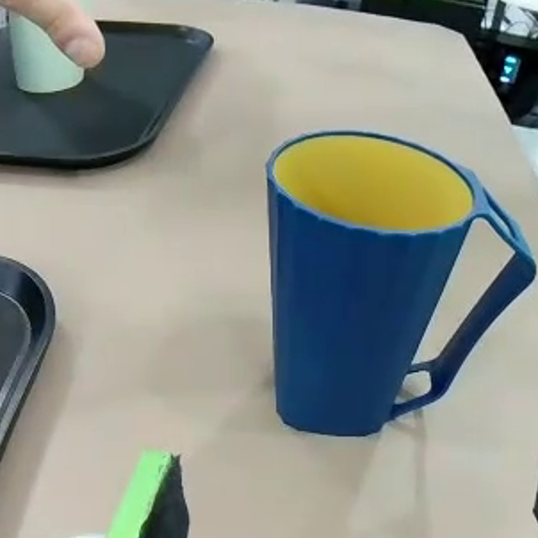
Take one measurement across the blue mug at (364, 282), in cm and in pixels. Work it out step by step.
Physical size ≈ 10.3 cm
Edge pixels: (271, 286), (532, 276)
Apparent size = √((532 - 271)² + (286 - 276)²) = 261 px
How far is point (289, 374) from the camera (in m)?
0.262
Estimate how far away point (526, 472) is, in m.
0.280
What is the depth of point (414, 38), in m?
0.812
